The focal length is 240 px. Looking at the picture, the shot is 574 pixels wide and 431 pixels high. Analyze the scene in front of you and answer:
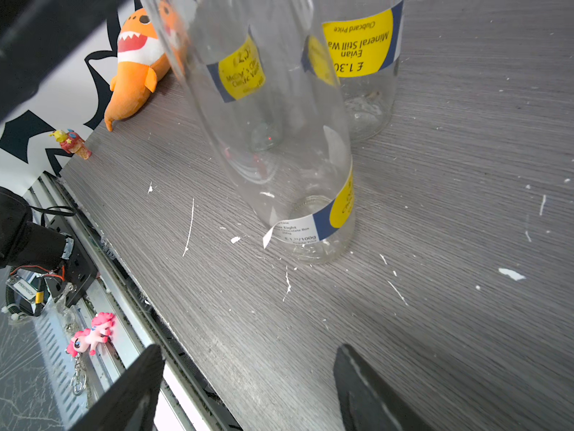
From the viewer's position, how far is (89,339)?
0.819 ft

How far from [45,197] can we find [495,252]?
714 millimetres

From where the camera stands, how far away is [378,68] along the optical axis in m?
0.19

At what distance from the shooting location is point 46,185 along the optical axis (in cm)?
46.7

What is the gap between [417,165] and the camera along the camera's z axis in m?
0.24

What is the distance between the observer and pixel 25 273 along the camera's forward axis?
0.31 meters

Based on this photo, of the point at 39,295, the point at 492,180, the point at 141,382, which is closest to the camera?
the point at 141,382

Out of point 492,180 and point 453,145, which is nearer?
point 492,180

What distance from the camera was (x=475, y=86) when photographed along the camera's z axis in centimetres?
25.4

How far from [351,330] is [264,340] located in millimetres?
73

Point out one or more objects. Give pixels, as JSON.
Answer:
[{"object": "bottle", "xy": [275, 149]}, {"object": "yellow label", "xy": [241, 71]}]

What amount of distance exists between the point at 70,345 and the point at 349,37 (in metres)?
0.40

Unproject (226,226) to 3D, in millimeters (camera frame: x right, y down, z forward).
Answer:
(-72, 12, 274)

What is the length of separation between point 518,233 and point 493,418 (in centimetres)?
11.3

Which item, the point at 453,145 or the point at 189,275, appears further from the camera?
the point at 189,275

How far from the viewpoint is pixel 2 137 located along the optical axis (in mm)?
428

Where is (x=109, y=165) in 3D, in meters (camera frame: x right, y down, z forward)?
(-0.338, -0.088, 0.414)

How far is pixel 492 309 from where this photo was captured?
18.2 centimetres
